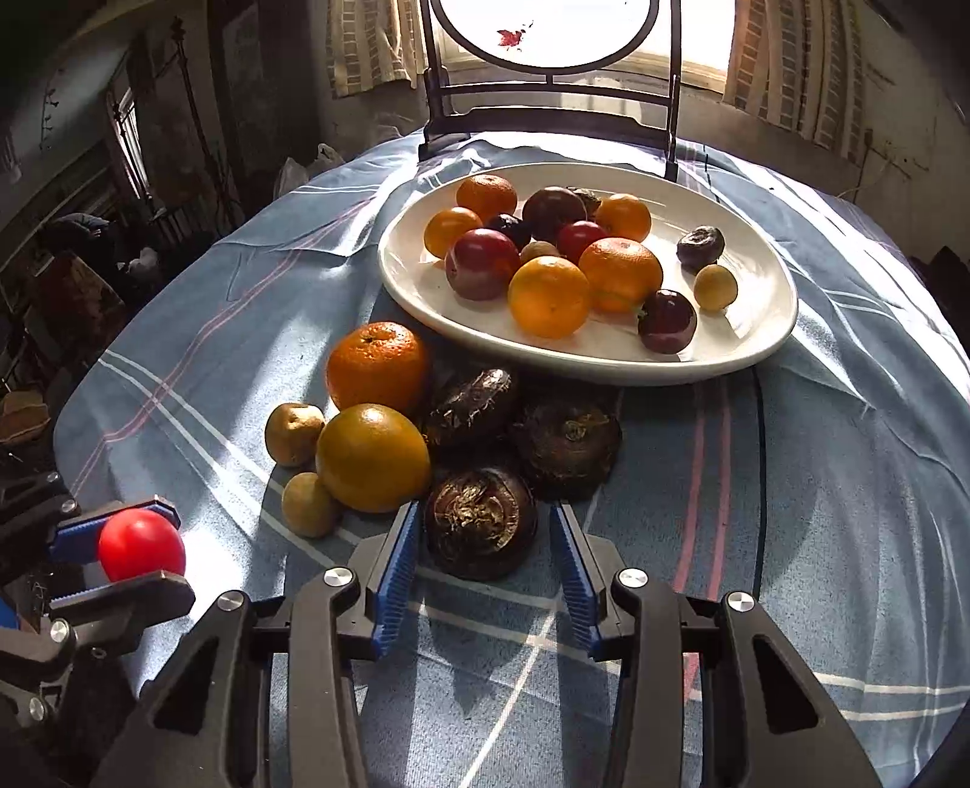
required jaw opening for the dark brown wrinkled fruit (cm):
4
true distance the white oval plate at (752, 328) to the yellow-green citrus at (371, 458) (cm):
19
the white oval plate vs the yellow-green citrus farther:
white oval plate
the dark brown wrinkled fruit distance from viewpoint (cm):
11
